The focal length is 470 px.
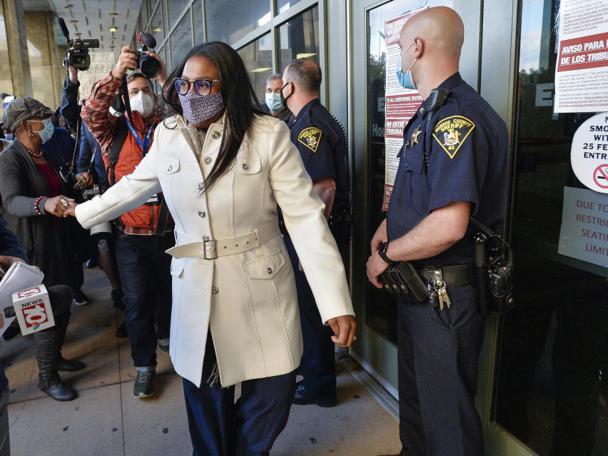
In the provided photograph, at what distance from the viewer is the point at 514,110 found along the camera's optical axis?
174 centimetres

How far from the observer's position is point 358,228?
2916 millimetres

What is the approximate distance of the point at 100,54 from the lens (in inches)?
172

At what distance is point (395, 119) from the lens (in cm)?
243

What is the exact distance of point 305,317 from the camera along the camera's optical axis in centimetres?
269

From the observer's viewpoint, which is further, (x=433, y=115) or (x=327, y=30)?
(x=327, y=30)

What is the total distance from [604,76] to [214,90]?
122 cm

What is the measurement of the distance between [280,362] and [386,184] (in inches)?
50.4

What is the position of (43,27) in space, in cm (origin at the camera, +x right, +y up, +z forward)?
(-799, 617, 1477)

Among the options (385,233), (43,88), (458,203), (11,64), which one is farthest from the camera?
(43,88)

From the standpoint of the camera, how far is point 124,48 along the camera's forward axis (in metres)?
2.33

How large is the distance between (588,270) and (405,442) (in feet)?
3.50

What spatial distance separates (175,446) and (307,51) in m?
2.59

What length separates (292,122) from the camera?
9.38 feet

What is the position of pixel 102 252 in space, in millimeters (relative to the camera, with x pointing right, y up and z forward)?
(-1788, -222, 4251)

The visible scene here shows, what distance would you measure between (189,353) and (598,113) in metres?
1.54

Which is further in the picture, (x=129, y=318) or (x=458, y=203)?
(x=129, y=318)

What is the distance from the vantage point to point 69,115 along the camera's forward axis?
128 inches

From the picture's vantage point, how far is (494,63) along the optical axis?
70.3 inches

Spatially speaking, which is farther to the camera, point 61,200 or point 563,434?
point 61,200

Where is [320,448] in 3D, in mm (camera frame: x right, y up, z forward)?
(80, -1088, 2335)

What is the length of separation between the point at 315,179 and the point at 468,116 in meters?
1.03

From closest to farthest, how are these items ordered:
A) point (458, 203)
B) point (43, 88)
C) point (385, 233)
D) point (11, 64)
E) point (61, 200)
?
1. point (458, 203)
2. point (385, 233)
3. point (61, 200)
4. point (11, 64)
5. point (43, 88)
